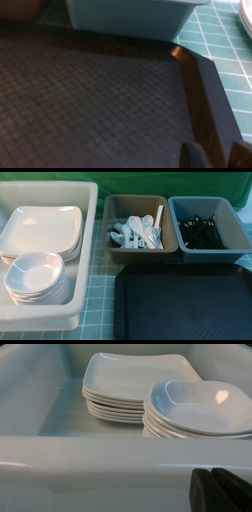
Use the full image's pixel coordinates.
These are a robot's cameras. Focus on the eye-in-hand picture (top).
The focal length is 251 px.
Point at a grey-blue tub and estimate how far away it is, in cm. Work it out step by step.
Location: (129, 15)
Opposite edges: (69, 16), (189, 16)
Span in the image = 189 − 69 = 120 px
Physical span ≈ 17.9 cm
Depth = focal length × physical span ÷ span in the image = 251 × 17.9 ÷ 120 = 37.4 cm
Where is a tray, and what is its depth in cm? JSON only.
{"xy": [201, 82], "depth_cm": 31.1}
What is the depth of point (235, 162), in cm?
10.0
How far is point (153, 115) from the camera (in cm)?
29.9
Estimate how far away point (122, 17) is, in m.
0.373
